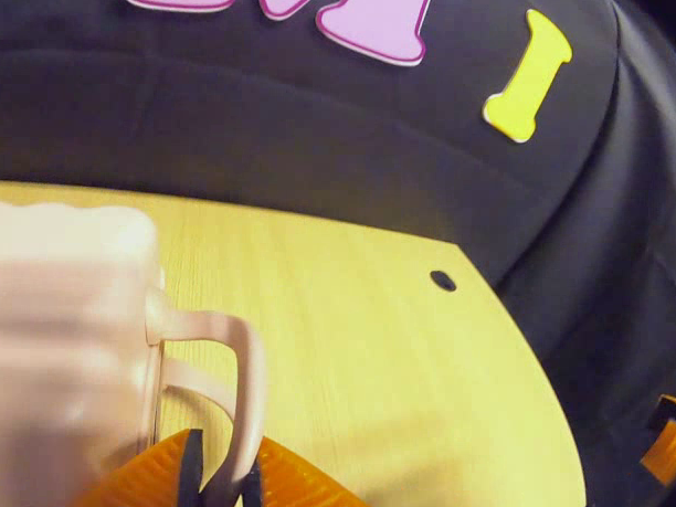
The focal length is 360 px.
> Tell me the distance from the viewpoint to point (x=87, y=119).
Depth: 36.7 cm.
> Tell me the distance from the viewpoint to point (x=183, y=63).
Depth: 35.9 cm.
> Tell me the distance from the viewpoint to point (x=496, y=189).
Depth: 70.7 cm.
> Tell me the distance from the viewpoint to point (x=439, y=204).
Depth: 70.0 cm.
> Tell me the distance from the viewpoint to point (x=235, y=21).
Depth: 33.9 cm.
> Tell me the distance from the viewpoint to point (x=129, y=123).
Depth: 39.9 cm.
